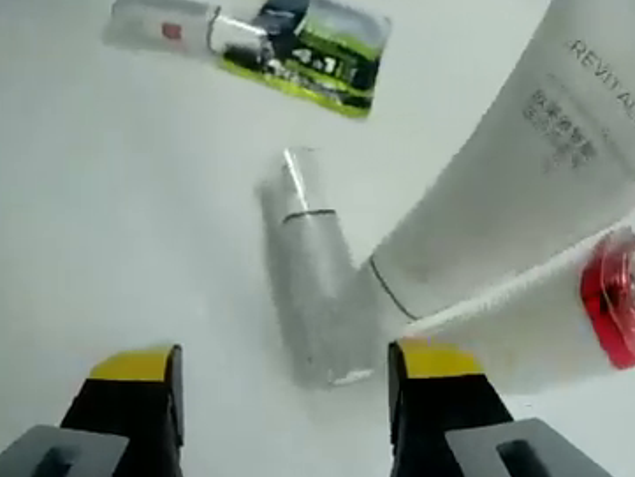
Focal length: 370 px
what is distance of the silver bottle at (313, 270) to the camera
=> Around 17.1 cm.
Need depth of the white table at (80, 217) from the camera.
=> Around 17.4 cm.
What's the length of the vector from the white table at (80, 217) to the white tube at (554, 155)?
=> Around 21.3 cm.
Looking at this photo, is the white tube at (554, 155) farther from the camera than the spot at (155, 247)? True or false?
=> False.
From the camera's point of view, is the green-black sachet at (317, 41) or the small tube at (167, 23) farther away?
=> The green-black sachet.
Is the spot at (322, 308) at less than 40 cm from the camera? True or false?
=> True.
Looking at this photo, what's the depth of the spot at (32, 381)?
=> Around 13.3 cm.
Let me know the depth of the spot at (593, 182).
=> Around 7.8 cm.
